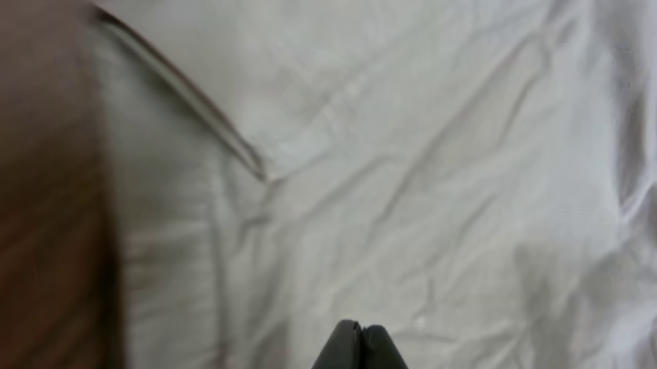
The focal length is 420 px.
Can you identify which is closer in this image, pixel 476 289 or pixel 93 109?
pixel 93 109

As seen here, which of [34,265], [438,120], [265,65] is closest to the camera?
[34,265]

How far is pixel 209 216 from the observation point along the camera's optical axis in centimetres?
15.5

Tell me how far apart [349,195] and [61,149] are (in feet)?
0.33

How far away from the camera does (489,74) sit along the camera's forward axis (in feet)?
0.65

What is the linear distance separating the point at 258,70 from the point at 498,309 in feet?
0.54

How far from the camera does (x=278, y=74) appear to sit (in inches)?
6.34

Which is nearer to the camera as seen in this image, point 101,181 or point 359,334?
point 359,334

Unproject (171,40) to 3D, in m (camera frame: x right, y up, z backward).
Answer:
(-0.053, 0.049, -0.147)

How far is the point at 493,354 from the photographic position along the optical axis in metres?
0.21

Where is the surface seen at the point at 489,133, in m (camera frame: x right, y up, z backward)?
(0.080, 0.025, -0.201)

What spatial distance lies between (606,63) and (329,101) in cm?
17.5

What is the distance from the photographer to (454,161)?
194 mm

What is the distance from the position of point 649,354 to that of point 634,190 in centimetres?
11.4

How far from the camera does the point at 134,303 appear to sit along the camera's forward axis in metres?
0.15

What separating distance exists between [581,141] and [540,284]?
8.5 centimetres

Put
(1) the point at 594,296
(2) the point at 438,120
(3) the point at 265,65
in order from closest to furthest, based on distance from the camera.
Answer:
(3) the point at 265,65 → (2) the point at 438,120 → (1) the point at 594,296

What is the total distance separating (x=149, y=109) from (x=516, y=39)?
17.2cm

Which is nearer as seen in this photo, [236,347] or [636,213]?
[236,347]

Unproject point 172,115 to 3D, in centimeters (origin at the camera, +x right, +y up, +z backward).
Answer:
(-5.3, 2.3, -14.8)

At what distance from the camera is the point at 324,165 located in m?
0.17

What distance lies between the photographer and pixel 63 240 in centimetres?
13.9

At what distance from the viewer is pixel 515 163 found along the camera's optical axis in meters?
0.21
